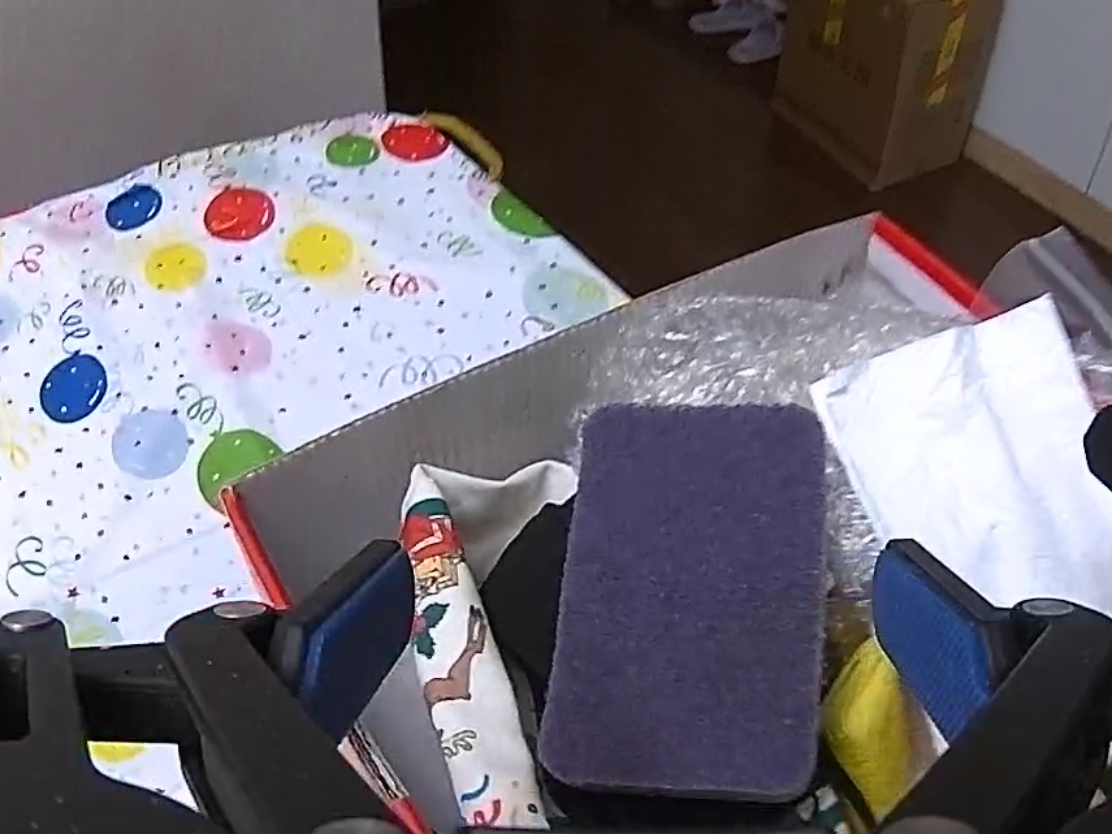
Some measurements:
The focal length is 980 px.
The purple-topped green sponge, as compared with the cardboard carton at (888, 48), is found further to the left in the image.
Toward the cardboard carton at (888, 48), the red-edged cardboard box at (448, 422) must move in the image in this vertical direction: up.
If the red-edged cardboard box at (448, 422) were picked up and set down at the cardboard carton at (888, 48), it would have traveled across the image to the right.
The side of the image the printed cloth at (448, 631) must move toward to reach the white tissue is the right.
Along the camera's depth axis, the cardboard carton at (888, 48) relative to the purple-topped green sponge is farther.
